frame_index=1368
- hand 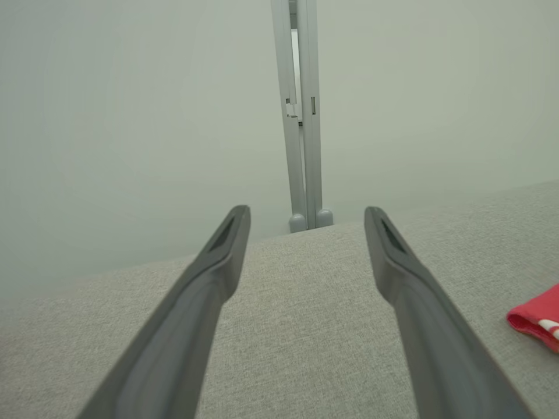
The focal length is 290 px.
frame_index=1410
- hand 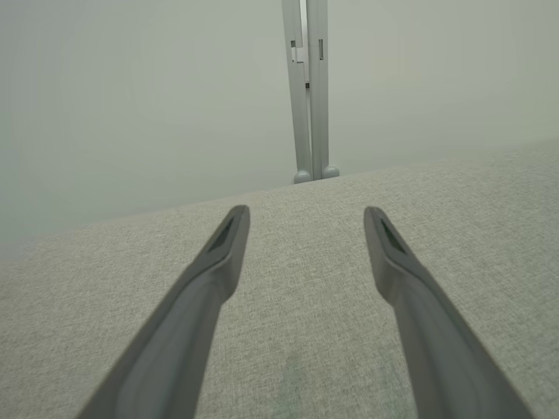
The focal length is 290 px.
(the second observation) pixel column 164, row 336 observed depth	2.4 inches
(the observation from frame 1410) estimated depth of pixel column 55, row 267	9.7 inches
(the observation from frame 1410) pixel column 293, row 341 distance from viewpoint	6.3 inches
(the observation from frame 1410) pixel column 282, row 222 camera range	10.2 inches
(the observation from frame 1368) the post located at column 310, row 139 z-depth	23.9 inches
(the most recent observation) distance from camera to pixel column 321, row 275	7.8 inches
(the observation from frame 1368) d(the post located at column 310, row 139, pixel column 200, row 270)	22.1 inches
